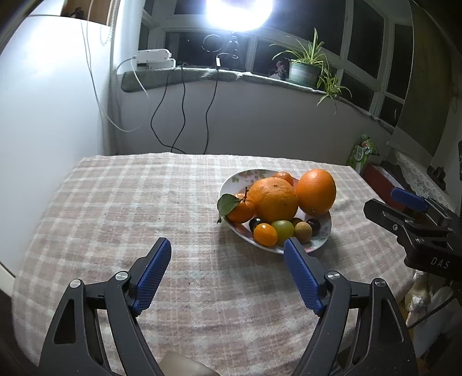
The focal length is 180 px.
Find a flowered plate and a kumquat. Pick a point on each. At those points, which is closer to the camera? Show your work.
Flowered plate: at (231, 180), depth ≈ 28.7 cm
Kumquat: at (265, 234), depth ≈ 19.1 cm
Compare the depths: 19.1 < 28.7
Closer: kumquat
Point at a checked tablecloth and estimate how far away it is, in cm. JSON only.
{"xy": [138, 208], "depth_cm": 25.5}
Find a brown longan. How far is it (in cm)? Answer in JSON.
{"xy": [303, 230], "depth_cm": 20.7}
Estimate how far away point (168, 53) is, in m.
0.452
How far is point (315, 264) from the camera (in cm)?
8.3
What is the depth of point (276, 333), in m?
0.138
